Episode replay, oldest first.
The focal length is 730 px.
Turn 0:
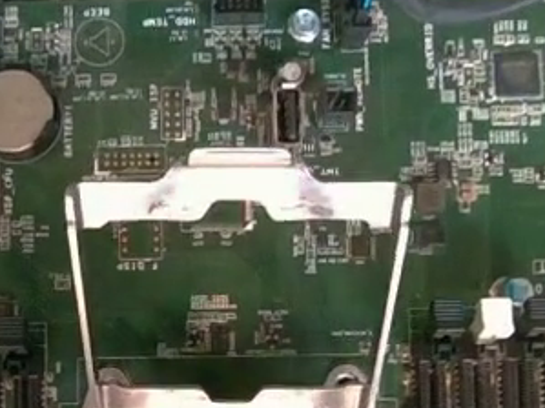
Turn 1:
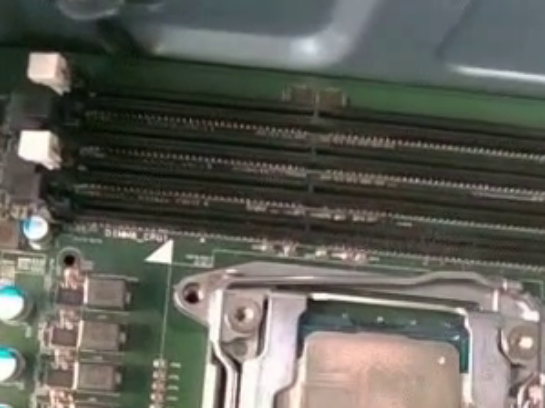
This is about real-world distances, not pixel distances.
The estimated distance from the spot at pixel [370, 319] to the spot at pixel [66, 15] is 4.2 inches.
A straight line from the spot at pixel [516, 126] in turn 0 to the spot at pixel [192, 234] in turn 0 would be 3.3 inches long.
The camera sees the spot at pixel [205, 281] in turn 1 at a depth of 7.1 inches.
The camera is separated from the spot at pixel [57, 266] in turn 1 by 7.0 inches.
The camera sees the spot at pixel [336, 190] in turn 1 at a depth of 7.5 inches.
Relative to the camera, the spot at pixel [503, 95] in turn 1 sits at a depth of 8.2 inches.
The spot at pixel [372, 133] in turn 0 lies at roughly 7.2 inches from the camera.
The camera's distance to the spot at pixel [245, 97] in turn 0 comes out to 7.1 inches.
